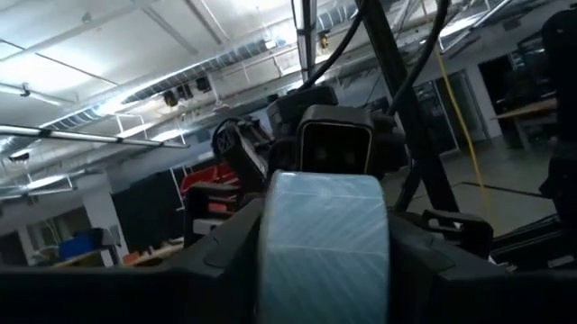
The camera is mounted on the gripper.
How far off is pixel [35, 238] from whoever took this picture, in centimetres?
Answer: 433.7
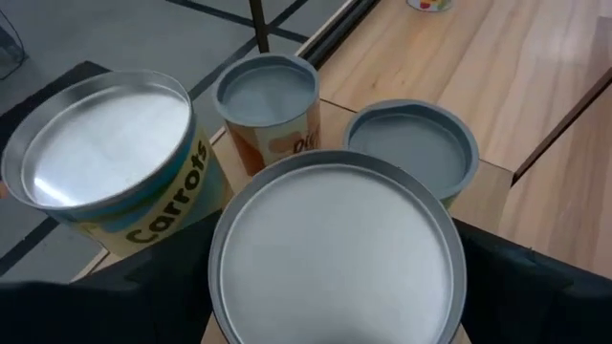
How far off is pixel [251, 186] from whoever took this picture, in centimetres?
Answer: 9.3
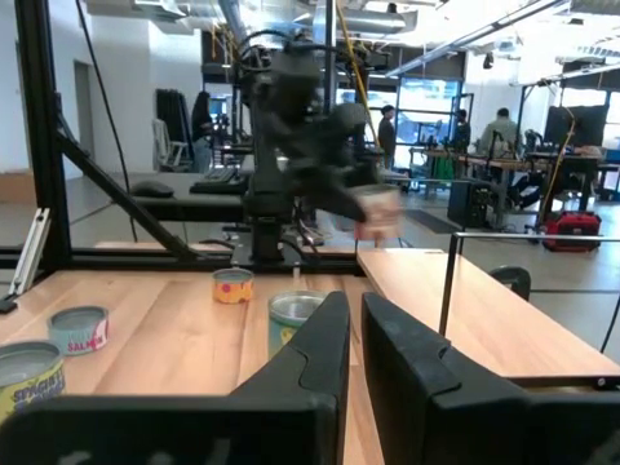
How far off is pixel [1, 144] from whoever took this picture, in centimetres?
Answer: 453.0
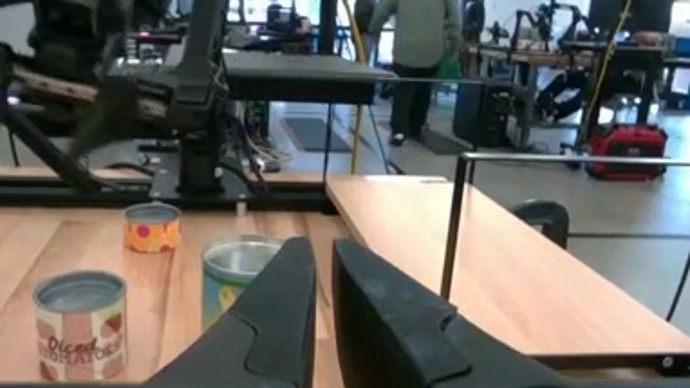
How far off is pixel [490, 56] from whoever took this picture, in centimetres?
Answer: 448.5
